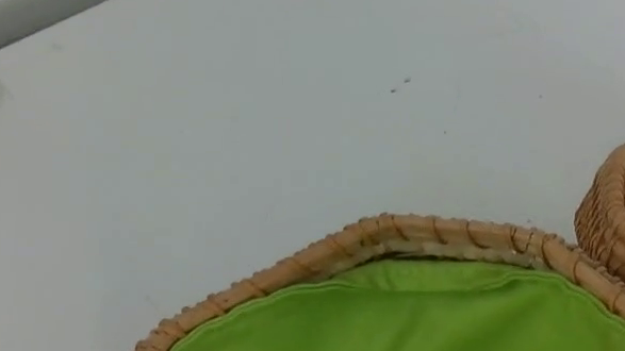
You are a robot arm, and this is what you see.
Query: Checking: how far is the spot at pixel (498,290) from my camera right now? (Unit: inches) A rough figure will do.
Result: 11 in
Query: Give me the depth of the spot at pixel (368,199). (Unit: inches) A rough figure will do.
Result: 20 in
Query: What's the camera depth reading for the spot at pixel (611,165)? (Unit: inches) A rough figure will do.
Result: 14 in
Query: What is the depth value of the spot at pixel (282,228)? (Unit: inches) A rough figure will do.
Result: 20 in
Query: Measure the spot at pixel (218,62) to the spot at pixel (368,199), straight line. (Unit: inches) A rough figure will do.
Result: 7 in
Query: Distance of the spot at pixel (237,100) from the lens? (Unit: inches) A rough figure will do.
Result: 23 in
